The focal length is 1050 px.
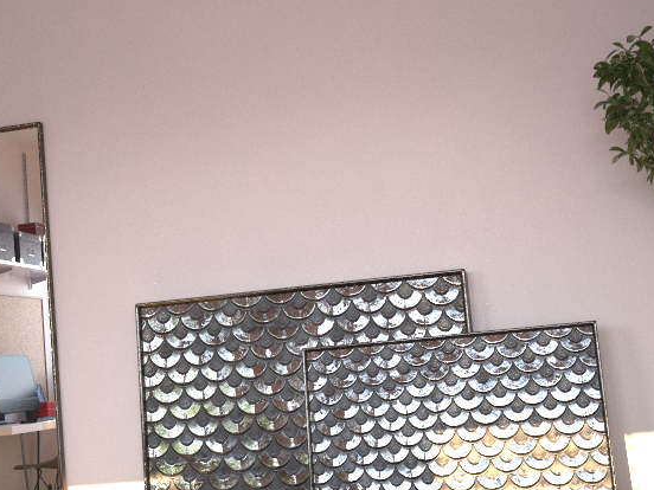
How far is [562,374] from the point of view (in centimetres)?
353

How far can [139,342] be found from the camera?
3.94 m

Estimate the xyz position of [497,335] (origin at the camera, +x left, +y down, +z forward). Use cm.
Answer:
(-58, 31, 361)

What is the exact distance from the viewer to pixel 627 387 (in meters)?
3.66

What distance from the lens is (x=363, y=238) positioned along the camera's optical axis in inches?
154

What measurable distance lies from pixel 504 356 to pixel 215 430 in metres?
1.09

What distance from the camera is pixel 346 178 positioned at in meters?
3.93

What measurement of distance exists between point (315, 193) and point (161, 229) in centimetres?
62

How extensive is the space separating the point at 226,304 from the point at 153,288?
34 centimetres

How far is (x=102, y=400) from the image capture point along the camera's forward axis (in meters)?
4.06

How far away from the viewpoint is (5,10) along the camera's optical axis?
4.29m

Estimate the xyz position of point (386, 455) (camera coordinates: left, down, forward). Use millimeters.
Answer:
(-206, 723, 3606)

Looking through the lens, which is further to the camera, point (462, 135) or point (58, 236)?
point (58, 236)

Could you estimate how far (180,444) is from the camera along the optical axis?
12.7ft

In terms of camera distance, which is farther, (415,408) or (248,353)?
(248,353)

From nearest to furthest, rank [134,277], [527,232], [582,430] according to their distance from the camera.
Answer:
[582,430] → [527,232] → [134,277]

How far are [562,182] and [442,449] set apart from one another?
104 centimetres

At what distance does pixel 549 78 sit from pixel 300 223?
1.06 meters

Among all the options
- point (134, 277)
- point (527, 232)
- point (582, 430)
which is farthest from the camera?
point (134, 277)

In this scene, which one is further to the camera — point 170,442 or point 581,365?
point 170,442

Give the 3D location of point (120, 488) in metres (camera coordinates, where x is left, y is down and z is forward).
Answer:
(0.79, 0.93, 4.02)

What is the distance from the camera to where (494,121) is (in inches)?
151

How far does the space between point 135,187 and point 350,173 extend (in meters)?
0.85
